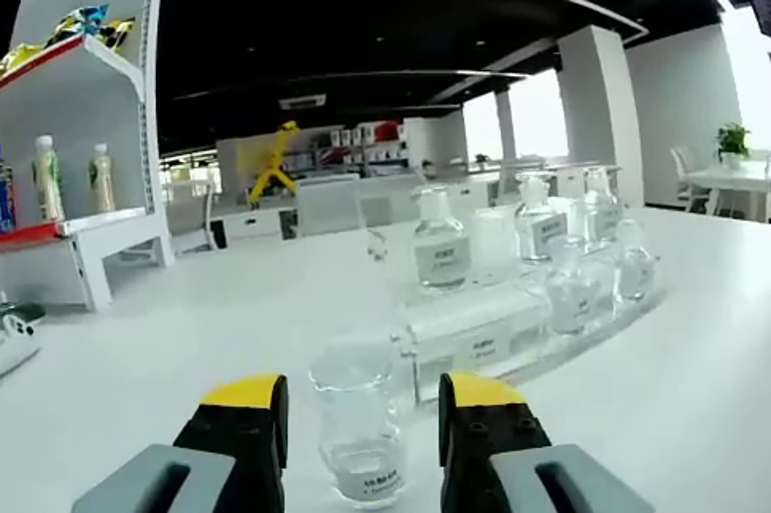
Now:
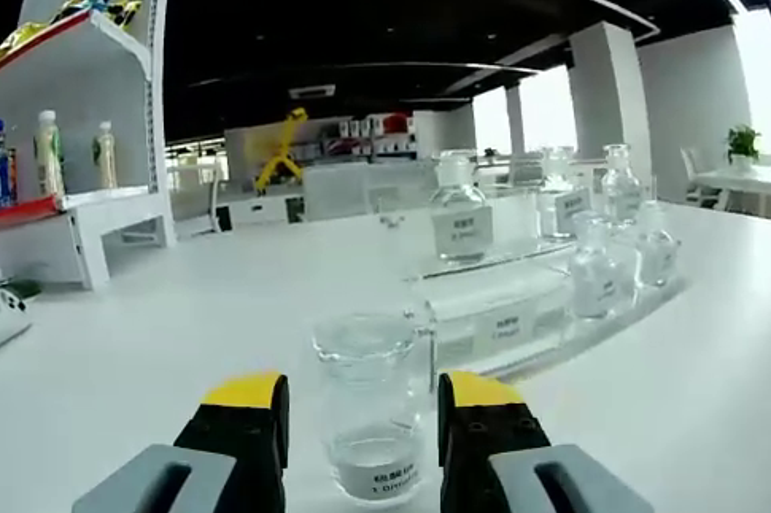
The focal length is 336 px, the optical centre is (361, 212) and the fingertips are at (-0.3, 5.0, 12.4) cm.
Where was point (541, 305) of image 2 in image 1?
[516, 326]
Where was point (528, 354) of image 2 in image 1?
[508, 369]
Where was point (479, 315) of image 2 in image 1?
[459, 336]
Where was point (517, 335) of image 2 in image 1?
[494, 355]
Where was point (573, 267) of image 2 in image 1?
[549, 288]
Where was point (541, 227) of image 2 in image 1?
[520, 250]
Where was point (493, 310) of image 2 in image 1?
[472, 331]
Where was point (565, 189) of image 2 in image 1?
[544, 212]
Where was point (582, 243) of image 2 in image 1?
[558, 266]
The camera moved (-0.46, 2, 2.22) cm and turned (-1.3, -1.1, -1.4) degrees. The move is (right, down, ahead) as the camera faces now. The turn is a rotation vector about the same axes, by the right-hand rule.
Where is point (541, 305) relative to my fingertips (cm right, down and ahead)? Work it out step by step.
In image 1: (516, 326)
Lens distortion: too large to triangulate
Estimated depth ≈ 21.1 cm
Right of the camera ≈ 13.0 cm
Down from the camera ≈ 6.8 cm
Offset = (right, down, depth) − fingertips = (13.0, 6.8, 21.1) − (-0.3, 5.0, 12.4) = (13.3, 1.8, 8.7) cm
If I closed now, would that point be between the fingertips? no
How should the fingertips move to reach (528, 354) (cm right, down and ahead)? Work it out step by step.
In image 1: (508, 369)
Lens distortion: too large to triangulate
Estimated depth ≈ 20.6 cm
Right of the camera ≈ 12.1 cm
Down from the camera ≈ 10.4 cm
Offset = (right, down, depth) − fingertips = (12.1, 10.4, 20.6) − (-0.3, 5.0, 12.4) = (12.4, 5.4, 8.2) cm
If I closed now, would that point be between the fingertips? no
